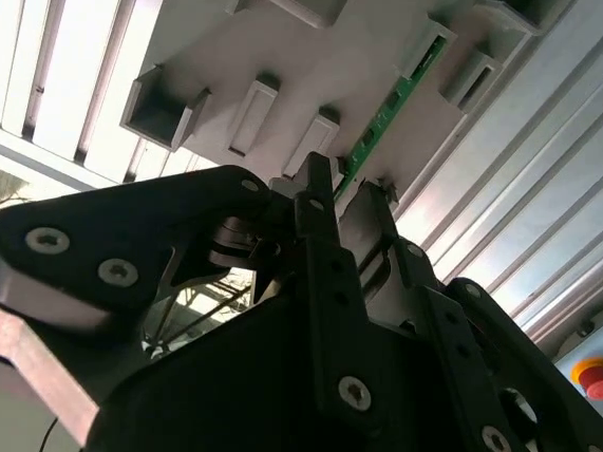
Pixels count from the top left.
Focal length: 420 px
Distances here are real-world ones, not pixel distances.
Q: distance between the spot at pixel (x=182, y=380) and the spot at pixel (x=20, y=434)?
149.5 centimetres.
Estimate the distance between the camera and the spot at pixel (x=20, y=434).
121.2 centimetres.
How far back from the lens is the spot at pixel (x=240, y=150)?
29.6 centimetres.
